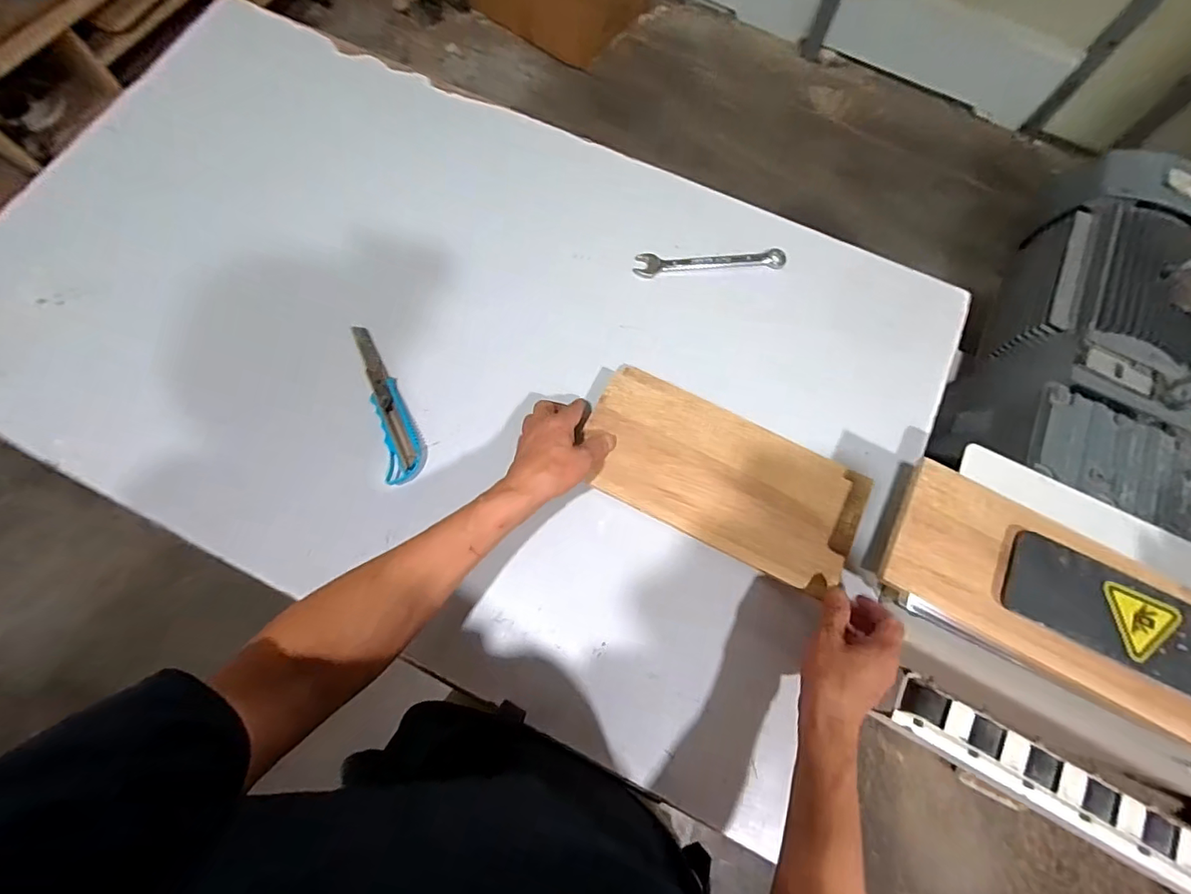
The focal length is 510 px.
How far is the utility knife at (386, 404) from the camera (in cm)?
60.0
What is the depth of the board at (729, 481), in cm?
55.4
